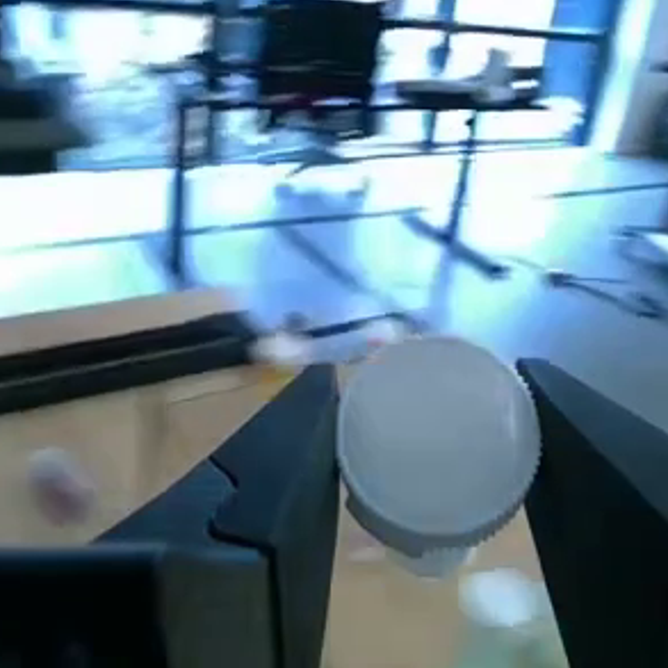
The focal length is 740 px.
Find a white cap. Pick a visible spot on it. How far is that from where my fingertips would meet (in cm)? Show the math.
Where the fingertips would meet: pixel (435, 391), depth ≈ 10.9 cm
White cap: pixel (436, 411), depth ≈ 9.3 cm
Ahead = object depth − fingertip depth = 9.3 − 10.9 = -1.6 cm
Right of the fingertips ≈ -0.1 cm
Down from the fingertips ≈ 0.0 cm
Total distance = √(ahead² + right² + down²) = √((-1.6)² + (-0.1)² + 0.0²) = 1.6 cm
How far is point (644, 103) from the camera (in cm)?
461.1
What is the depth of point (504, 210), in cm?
399.7
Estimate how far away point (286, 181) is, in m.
3.97
